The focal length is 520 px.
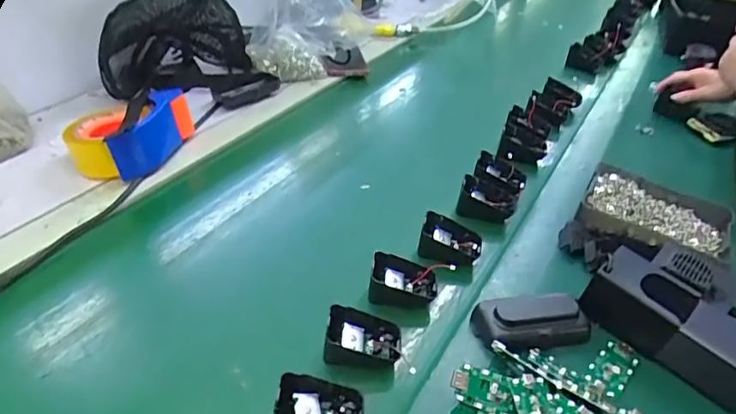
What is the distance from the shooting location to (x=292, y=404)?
15.75 inches

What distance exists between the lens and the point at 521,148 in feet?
2.393

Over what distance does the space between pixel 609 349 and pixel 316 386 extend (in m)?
0.279

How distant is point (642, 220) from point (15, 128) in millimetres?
802

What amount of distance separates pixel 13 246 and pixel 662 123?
3.100 feet

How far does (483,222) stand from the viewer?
2.055 feet

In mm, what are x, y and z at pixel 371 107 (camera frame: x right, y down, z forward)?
(10, -259, 1355)

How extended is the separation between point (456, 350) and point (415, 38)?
0.869 metres

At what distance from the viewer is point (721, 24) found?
4.553 ft

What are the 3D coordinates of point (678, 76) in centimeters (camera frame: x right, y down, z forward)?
(54.7, -23.1, 91.4)

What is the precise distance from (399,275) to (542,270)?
0.162m

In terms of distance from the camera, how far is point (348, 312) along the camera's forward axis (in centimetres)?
46.6

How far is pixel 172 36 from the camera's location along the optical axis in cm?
89.2

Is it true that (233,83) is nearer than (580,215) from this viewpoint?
No

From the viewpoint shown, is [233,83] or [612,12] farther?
[612,12]

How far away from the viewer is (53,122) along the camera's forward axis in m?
0.756

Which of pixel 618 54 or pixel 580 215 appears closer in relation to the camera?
pixel 580 215

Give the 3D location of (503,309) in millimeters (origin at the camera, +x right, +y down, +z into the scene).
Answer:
(126, 95, 481)

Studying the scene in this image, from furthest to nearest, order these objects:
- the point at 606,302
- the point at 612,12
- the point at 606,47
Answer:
the point at 612,12 > the point at 606,47 > the point at 606,302

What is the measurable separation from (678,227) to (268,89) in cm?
62.8

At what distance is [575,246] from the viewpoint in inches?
22.85

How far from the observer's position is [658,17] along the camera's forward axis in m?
1.283

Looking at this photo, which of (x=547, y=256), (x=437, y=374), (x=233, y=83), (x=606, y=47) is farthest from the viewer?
(x=606, y=47)
